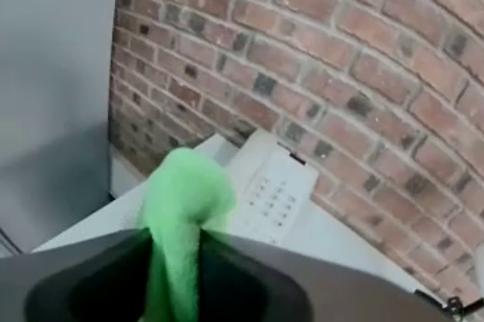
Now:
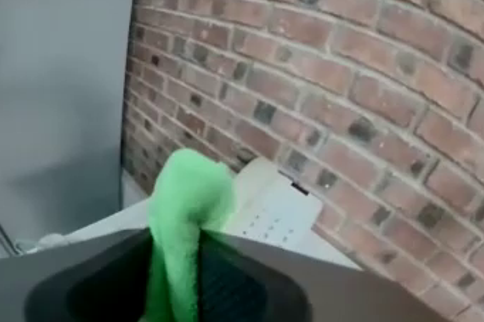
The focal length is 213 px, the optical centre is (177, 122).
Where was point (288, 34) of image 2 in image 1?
[293, 7]
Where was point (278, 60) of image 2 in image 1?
[282, 33]
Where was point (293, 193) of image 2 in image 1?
[290, 163]
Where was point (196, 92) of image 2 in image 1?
[191, 64]
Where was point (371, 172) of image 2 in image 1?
[365, 144]
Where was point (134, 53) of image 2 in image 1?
[119, 22]
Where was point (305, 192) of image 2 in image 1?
[303, 161]
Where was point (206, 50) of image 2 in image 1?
[203, 19]
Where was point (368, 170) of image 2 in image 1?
[362, 142]
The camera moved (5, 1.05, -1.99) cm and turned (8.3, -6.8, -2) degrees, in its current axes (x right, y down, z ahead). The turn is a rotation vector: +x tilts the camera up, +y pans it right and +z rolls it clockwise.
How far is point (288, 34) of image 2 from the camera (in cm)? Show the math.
Match in image 1: (293, 7)
Lens distortion: too large to triangulate
Estimated depth ≈ 34.3 cm
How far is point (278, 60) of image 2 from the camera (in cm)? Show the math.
Match in image 1: (282, 33)
Lens distortion: too large to triangulate
Estimated depth ≈ 36.9 cm
